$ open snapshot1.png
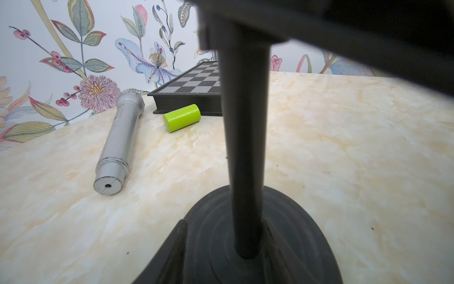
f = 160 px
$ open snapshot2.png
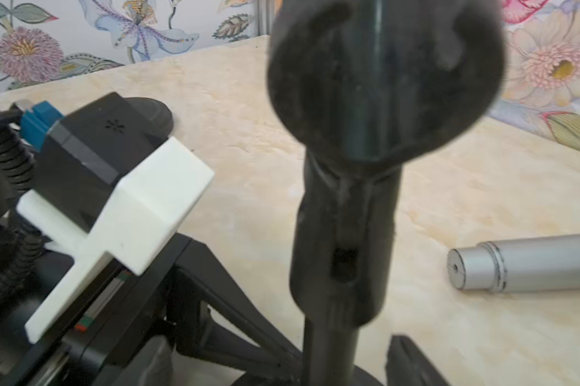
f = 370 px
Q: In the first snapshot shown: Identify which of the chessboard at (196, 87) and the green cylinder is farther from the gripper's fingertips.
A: chessboard
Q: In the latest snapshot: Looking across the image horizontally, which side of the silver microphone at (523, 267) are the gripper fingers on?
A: left
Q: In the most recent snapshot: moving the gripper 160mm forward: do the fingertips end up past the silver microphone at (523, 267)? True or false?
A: True
